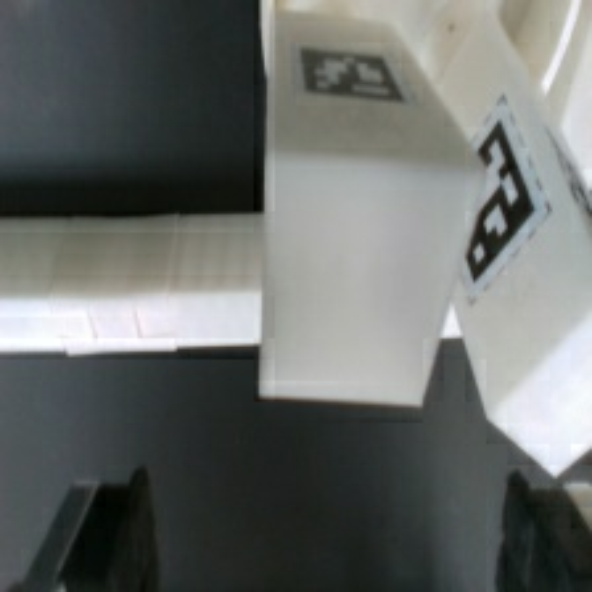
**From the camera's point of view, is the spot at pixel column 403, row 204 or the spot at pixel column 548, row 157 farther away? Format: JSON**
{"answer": "spot at pixel column 548, row 157"}

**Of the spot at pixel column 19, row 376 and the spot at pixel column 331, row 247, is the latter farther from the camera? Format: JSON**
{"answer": false}

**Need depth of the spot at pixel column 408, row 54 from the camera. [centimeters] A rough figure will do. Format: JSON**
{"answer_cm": 10}

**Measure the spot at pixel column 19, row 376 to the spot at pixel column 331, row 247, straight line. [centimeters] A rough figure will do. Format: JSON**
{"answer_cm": 26}

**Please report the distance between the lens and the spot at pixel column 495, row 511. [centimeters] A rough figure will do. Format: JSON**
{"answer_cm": 34}

